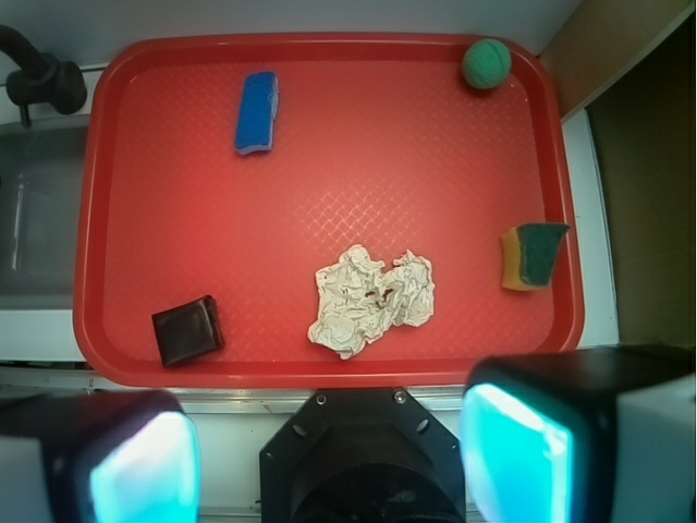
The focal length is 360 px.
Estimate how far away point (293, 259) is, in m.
0.279
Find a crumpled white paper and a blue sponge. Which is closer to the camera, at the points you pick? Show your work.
Crumpled white paper: at (370, 301), depth ≈ 26.0 cm
Blue sponge: at (257, 112), depth ≈ 28.7 cm
Comparison: 26.0 < 28.7
Closer to the camera: crumpled white paper
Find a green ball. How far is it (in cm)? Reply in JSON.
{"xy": [487, 64], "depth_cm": 28.2}
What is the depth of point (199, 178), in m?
0.287
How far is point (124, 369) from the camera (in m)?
0.253
